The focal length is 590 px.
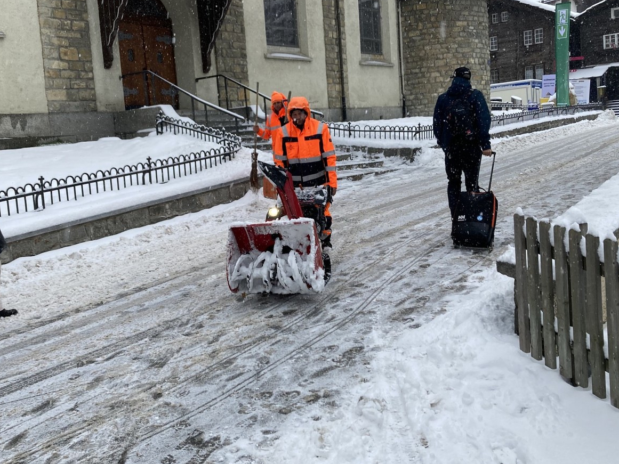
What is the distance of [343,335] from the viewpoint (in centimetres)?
441

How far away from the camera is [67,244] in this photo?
7.54 metres

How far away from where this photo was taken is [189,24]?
15.1 meters

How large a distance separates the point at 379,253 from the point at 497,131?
14235 millimetres

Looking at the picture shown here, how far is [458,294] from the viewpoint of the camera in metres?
5.13

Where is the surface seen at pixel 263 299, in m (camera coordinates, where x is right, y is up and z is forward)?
(-0.43, -0.61, 5.42)

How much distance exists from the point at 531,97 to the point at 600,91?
9.74 m

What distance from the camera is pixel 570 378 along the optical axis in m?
3.49

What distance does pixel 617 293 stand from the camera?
3.14 meters

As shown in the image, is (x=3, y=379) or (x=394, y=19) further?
(x=394, y=19)

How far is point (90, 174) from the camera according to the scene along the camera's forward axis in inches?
347

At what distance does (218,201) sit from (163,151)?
2.20 metres

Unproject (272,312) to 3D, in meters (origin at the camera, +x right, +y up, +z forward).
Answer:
(-0.31, -0.68, 5.01)

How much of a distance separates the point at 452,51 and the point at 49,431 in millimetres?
21904

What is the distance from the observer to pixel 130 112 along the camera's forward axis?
13.3 metres

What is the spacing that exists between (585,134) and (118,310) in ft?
62.3

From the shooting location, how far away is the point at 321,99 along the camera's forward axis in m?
19.5

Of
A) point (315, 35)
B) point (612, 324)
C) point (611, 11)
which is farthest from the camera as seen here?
point (611, 11)

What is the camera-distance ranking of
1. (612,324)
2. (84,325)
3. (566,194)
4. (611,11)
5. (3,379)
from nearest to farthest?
(612,324) → (3,379) → (84,325) → (566,194) → (611,11)

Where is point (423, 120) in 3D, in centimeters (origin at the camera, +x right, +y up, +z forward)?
(418, 413, 2192)

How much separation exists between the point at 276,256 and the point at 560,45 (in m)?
30.7

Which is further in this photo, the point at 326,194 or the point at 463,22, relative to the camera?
the point at 463,22

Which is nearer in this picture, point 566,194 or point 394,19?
point 566,194
